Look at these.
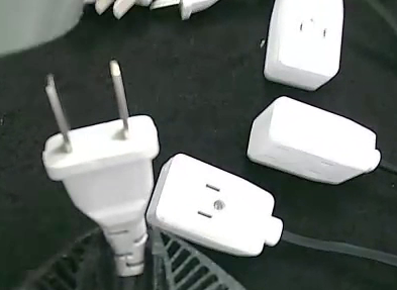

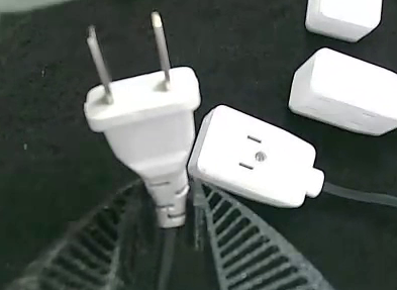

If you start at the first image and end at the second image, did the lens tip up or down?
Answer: down
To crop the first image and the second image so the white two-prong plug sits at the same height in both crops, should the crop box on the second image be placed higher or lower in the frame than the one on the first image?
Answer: higher
